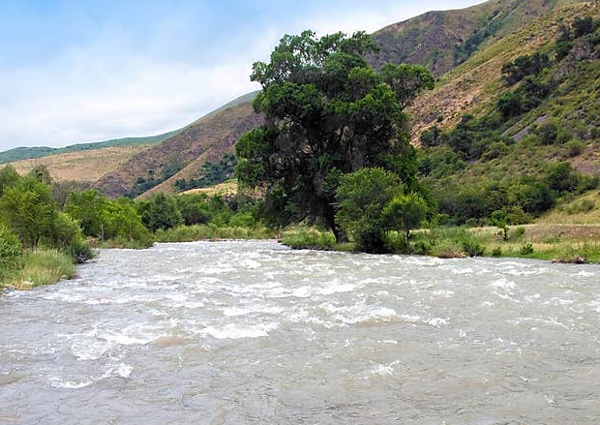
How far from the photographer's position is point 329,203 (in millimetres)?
39148

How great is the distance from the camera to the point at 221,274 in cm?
2284

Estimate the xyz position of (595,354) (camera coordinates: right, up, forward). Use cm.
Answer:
(459, -220, 825)

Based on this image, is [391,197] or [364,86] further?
[364,86]

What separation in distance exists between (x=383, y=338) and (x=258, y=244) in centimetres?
4261

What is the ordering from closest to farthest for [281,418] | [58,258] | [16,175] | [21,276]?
[281,418] → [21,276] → [58,258] → [16,175]

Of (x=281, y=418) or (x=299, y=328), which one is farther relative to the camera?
(x=299, y=328)

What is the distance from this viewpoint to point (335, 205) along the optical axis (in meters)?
35.5

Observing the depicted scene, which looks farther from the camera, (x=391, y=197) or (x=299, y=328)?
(x=391, y=197)

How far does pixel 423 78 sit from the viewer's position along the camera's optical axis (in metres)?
41.9

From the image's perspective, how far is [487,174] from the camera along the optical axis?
59.9 m

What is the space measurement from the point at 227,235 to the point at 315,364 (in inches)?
2551

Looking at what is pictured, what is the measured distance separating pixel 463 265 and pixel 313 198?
64.7 ft

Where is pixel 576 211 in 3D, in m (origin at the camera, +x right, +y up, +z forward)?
(20.71, 0.08, 40.55)

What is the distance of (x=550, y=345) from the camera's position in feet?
29.4

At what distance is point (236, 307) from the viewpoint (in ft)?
45.3

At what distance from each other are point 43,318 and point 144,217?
66554 mm

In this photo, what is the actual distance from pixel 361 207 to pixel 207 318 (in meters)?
22.1

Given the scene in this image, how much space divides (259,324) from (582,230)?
24208mm

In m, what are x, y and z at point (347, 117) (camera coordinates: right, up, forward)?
(3.35, 6.55, 38.61)

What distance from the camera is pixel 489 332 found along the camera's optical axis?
10.0 meters

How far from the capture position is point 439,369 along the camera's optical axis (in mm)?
7713

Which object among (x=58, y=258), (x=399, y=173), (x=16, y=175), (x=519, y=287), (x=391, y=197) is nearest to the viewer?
(x=519, y=287)
